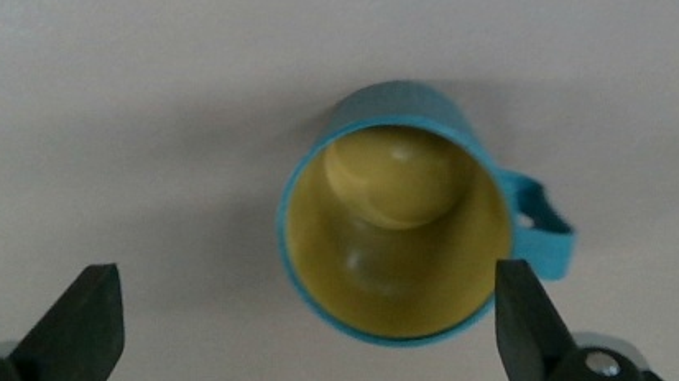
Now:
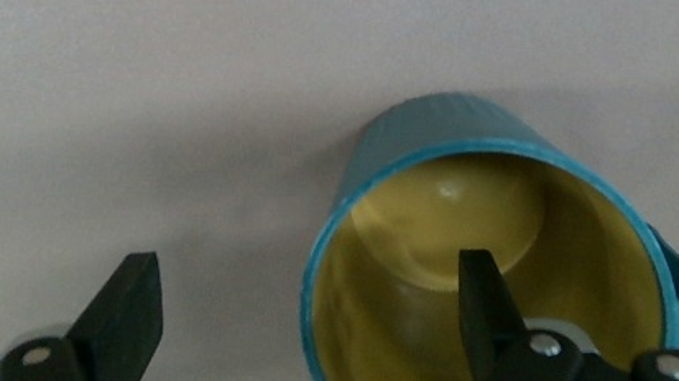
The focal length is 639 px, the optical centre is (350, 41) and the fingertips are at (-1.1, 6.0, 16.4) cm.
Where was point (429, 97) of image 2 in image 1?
[387, 83]
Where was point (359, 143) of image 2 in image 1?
[333, 114]
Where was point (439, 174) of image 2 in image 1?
[391, 141]
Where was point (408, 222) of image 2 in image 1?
[367, 174]
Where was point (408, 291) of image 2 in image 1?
[364, 227]
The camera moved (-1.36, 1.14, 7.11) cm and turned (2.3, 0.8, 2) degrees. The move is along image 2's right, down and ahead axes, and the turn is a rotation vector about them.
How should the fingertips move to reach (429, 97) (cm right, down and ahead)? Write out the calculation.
Same point in image 1: (387, 83)
Lens distortion: small
Corrected for the turn = (387, 83) rotated by (-2.3, -0.8, -2) degrees = (380, 108)
Disparity in x = 380 - 429 = -49 px
Pixels from centre = 380 - 350 = 30 px
Depth = (focal length * move right - pixels from centre * move ahead) / disparity = (639 * (-1.36) - 30 * 7.11) / (-49) = (-869.04 - 213.3) / (-49) = -1082.34 / (-49) = 22.1 cm
Right of the camera = (x - centre x) * depth / focal length = (429 - 350) * 22.1 / 639 = 2.7 cm
Down from the camera = (y - centre y) * depth / focal length = (97 - 41) * 22.1 / 639 = 1.9 cm
Offset = (right, down, depth) - fingertips = (2.7, 1.9, 22.1) - (-1.1, 6.0, 16.4) = (3.8, -4.1, 5.7) cm
Between the fingers? no
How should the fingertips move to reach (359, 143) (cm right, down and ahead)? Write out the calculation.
Same point in image 1: (333, 114)
Lens distortion: small
Corrected for the turn = (333, 114) rotated by (-2.3, -0.8, -2) degrees = (327, 141)
Disparity in x = 327 - 359 = -32 px
Pixels from centre = 327 - 350 = -23 px
Depth = (focal length * move right - pixels from centre * move ahead) / disparity = (639 * (-1.36) - (-23) * 7.11) / (-32) = (-869.04 - (-163.53)) / (-32) = -705.51 / (-32) = 22.0 cm
Right of the camera = (x - centre x) * depth / focal length = (359 - 350) * 22.0 / 639 = 0.3 cm
Down from the camera = (y - centre y) * depth / focal length = (143 - 41) * 22.0 / 639 = 3.5 cm
Offset = (right, down, depth) - fingertips = (0.3, 3.5, 22.0) - (-1.1, 6.0, 16.4) = (1.4, -2.5, 5.6) cm
Between the fingers? no
